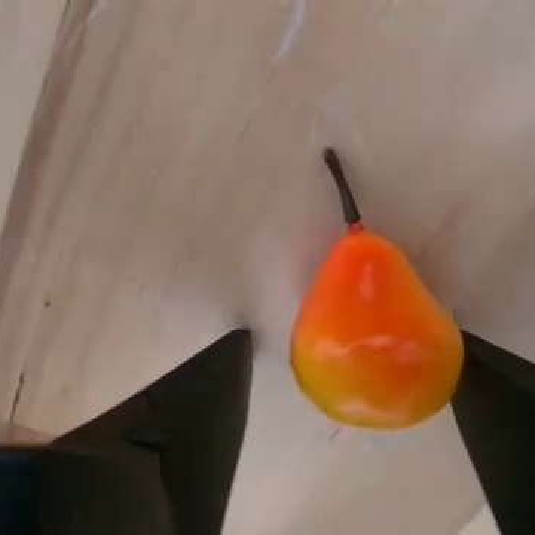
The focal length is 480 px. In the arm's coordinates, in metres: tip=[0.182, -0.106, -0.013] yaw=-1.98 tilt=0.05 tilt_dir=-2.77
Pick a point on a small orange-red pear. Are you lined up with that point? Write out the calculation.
Small orange-red pear: pixel (376, 335)
Going straight down, the gripper lands at: (351, 355)
Offset right in the picture ≈ 0.001 m
Offset up in the picture ≈ 0.021 m
Picture right, in the arm's axes = (cos(yaw), sin(yaw)) = (cos(-1.98), sin(-1.98)) = (-0.398, -0.917)
Picture up, in the arm's axes = (-sin(yaw), cos(yaw)) = (0.917, -0.398)
Move = offset right × picture right + offset up × picture up = 0.001 × (-0.398, -0.917) + 0.021 × (0.917, -0.398) = (0.019, -0.009) m
Target = tip + move = (0.182, -0.106) + (0.019, -0.009) = (0.201, -0.115) m
Distance to move = √(0.019² + (-0.009)²) = 0.021 m
Lined up (within 0.02 m)? 0.021 ≥ 0.02, so no
